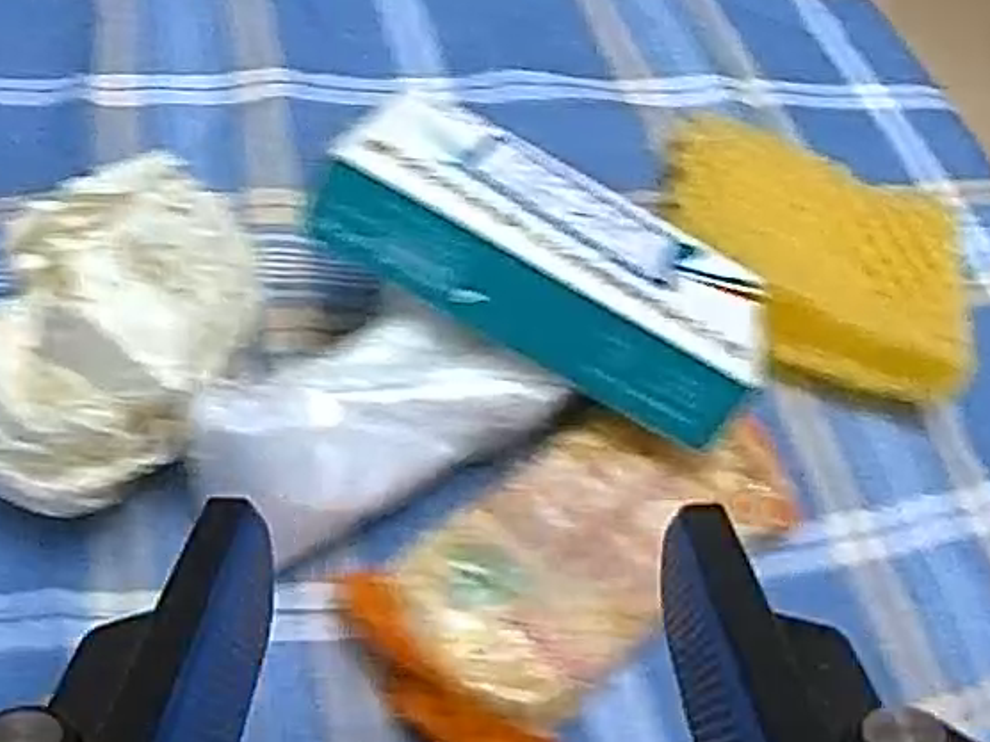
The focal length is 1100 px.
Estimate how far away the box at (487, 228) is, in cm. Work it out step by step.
True span ≈ 8.7 cm
Endpoints: (338, 143), (757, 383)
Apparent span = √((757 − 338)² + (383 − 143)²) = 483 px
Depth = focal length × true span ÷ apparent span = 1100 × 8.7 ÷ 483 = 19.8 cm
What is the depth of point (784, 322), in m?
0.245
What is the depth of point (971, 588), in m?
0.219
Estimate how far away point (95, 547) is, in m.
0.192
